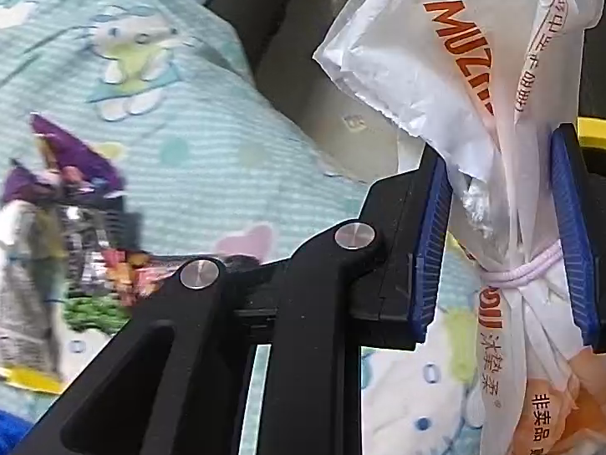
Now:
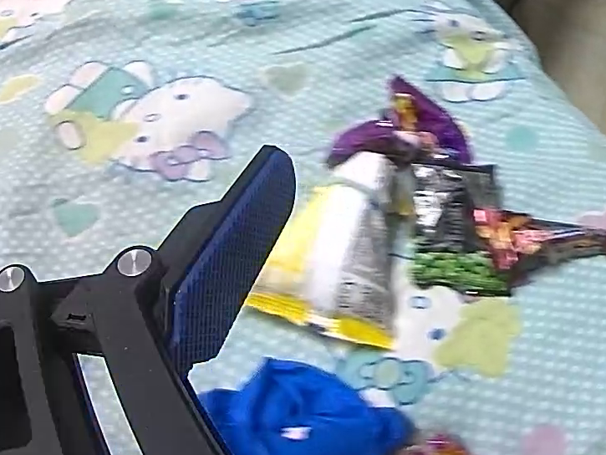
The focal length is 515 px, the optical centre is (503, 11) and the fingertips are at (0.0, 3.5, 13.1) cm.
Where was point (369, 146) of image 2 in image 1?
[21, 193]
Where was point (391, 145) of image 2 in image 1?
[33, 190]
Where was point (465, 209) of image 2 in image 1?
[95, 250]
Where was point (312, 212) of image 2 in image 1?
out of view
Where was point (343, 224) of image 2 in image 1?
out of view
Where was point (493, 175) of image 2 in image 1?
[126, 207]
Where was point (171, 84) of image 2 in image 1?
out of view
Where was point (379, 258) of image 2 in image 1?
[28, 309]
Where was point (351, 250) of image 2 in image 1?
out of view
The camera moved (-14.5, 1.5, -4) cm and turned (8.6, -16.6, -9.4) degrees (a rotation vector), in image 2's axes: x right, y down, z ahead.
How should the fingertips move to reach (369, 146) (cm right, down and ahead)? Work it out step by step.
In image 1: (21, 193)
Lens distortion: too large to triangulate
Estimated depth ~ 26.5 cm
Right of the camera ~ -7.3 cm
Down from the camera ~ 7.3 cm
Offset = (right, down, depth) - fingertips = (-7.3, 7.3, 26.5) - (0.0, 3.5, 13.1) = (-7.3, 3.8, 13.4) cm
Between the fingers? no
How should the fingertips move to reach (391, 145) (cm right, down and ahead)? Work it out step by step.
In image 1: (33, 190)
Lens distortion: too large to triangulate
Estimated depth ~ 26.8 cm
Right of the camera ~ -6.1 cm
Down from the camera ~ 7.2 cm
Offset = (right, down, depth) - fingertips = (-6.1, 7.2, 26.8) - (0.0, 3.5, 13.1) = (-6.1, 3.7, 13.7) cm
Between the fingers? no
